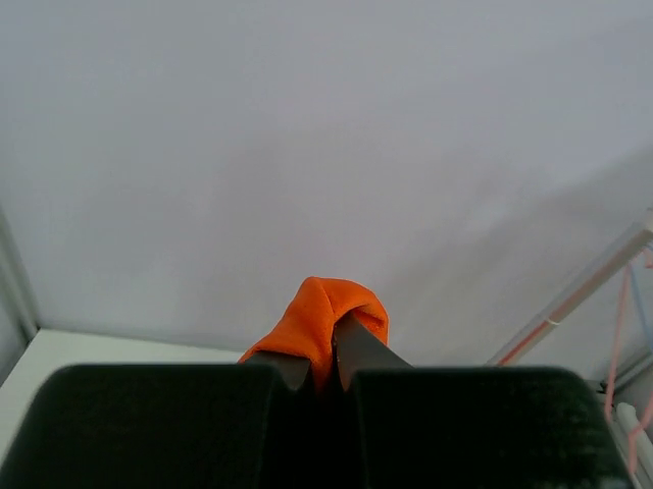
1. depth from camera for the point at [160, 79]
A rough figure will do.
~444 mm.
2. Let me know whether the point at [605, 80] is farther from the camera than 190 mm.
Yes.
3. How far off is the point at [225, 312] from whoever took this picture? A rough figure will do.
~699 mm.
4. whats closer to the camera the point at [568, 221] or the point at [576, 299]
The point at [576, 299].
